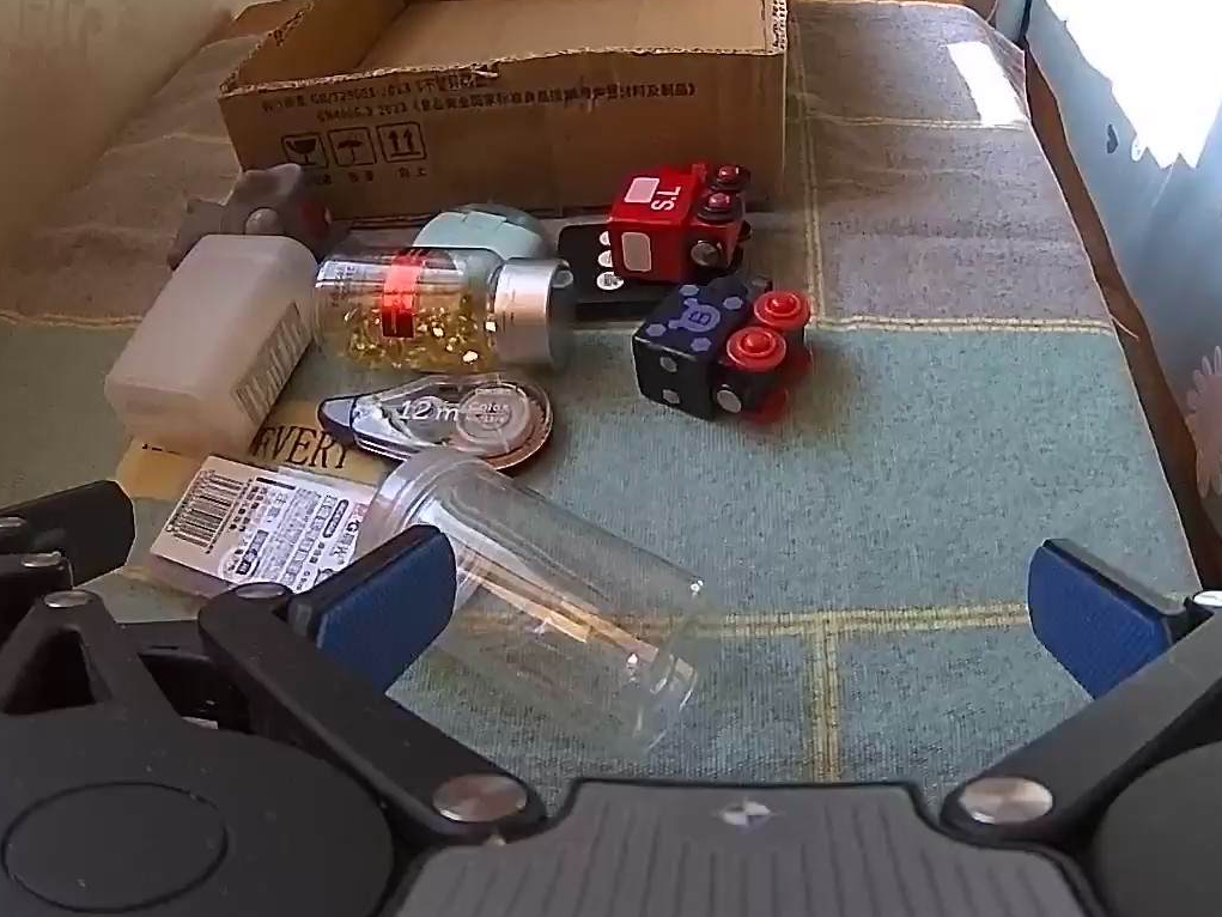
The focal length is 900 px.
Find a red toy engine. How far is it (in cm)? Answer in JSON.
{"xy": [678, 223], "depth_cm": 32.6}
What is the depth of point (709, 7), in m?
0.531
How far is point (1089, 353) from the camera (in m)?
0.331
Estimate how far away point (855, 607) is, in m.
0.253
